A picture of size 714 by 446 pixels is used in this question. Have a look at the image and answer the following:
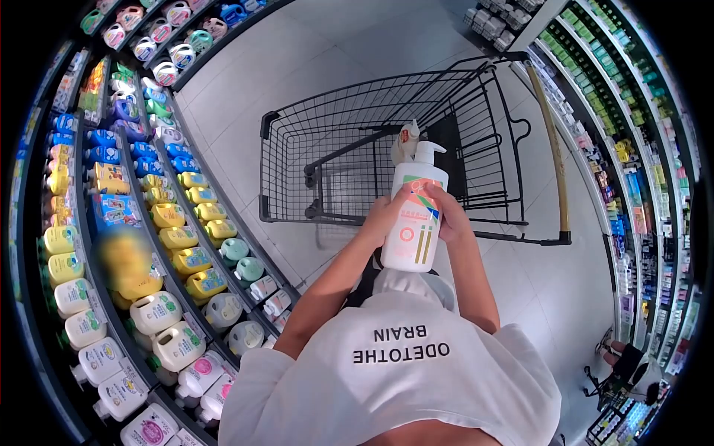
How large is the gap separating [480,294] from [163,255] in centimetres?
96.3

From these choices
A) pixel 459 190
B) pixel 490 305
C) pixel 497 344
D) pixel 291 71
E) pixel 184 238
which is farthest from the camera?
pixel 291 71

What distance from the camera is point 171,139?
3.420 ft

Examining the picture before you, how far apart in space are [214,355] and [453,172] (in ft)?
3.201

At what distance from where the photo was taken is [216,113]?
1382 millimetres

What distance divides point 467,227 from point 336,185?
622 mm

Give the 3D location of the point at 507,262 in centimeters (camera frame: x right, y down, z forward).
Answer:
(103.6, 21.5, 135.6)

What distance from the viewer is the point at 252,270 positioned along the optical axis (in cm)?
109.8

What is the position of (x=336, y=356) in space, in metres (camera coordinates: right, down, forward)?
(-0.024, 0.126, 0.206)

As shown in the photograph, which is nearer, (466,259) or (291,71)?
(466,259)

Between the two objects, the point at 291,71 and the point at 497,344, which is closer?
the point at 497,344

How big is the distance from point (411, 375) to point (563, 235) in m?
0.471

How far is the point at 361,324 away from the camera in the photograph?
23.8cm

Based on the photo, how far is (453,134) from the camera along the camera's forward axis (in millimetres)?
614

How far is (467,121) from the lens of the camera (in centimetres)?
54.8

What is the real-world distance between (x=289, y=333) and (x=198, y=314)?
52.7 cm

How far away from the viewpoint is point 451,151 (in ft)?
2.098

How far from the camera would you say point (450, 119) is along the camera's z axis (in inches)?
24.28

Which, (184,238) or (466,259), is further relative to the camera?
(184,238)

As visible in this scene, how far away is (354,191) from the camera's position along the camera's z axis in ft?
2.922

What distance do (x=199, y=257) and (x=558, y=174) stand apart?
4.250 feet

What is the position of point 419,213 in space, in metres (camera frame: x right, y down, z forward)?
(0.103, -0.031, 0.384)

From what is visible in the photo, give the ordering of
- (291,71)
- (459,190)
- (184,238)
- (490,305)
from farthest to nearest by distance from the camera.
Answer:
1. (291,71)
2. (184,238)
3. (459,190)
4. (490,305)
